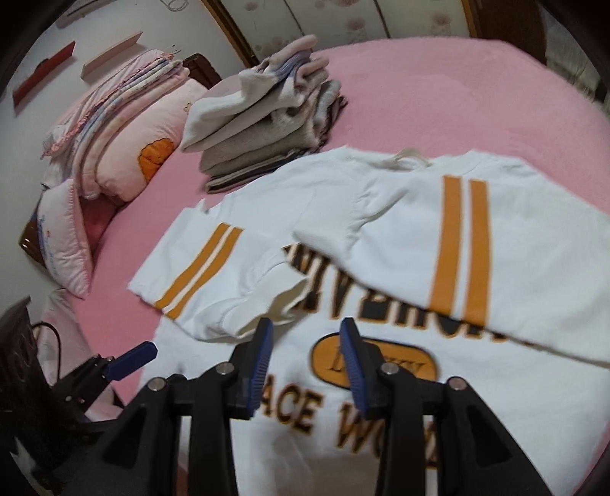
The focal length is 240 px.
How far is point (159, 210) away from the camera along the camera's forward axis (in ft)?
1.611

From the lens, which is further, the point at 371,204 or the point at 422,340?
the point at 371,204

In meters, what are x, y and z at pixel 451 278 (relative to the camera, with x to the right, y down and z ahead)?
(0.110, 0.012, 0.152)

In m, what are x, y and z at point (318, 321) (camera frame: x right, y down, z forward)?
(0.011, 0.048, 0.188)

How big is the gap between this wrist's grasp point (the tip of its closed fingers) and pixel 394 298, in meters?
0.078

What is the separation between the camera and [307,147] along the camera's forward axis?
0.309m

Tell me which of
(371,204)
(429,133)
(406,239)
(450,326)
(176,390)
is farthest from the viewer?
(429,133)

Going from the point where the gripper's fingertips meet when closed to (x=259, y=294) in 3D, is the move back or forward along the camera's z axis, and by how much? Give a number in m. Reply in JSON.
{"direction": "forward", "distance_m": 0.062}

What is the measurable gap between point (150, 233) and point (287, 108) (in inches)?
15.80

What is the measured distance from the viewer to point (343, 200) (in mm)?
224

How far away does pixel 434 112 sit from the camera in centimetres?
27.8

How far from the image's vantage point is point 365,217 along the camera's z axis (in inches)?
8.09

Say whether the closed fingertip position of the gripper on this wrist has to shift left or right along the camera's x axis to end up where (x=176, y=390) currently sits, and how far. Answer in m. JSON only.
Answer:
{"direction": "left", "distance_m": 0.050}

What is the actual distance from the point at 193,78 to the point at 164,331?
1839 mm

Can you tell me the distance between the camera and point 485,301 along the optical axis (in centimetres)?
13.2

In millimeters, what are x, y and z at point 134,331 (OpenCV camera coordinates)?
(-287, 114, 303)

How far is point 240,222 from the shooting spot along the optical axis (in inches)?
11.85

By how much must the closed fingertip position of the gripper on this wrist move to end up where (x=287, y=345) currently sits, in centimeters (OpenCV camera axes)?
(-1.6, 3.2, 5.6)

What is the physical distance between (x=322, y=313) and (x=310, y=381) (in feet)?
0.186

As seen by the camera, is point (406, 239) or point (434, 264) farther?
point (406, 239)

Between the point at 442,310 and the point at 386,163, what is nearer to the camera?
the point at 442,310

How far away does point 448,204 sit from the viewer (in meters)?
0.179

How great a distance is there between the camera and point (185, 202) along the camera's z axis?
44.3 centimetres

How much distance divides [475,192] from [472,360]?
15.1 cm

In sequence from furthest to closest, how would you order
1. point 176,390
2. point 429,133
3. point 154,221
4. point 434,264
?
1. point 154,221
2. point 429,133
3. point 434,264
4. point 176,390

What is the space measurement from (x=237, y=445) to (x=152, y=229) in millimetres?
479

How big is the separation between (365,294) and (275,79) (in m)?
0.269
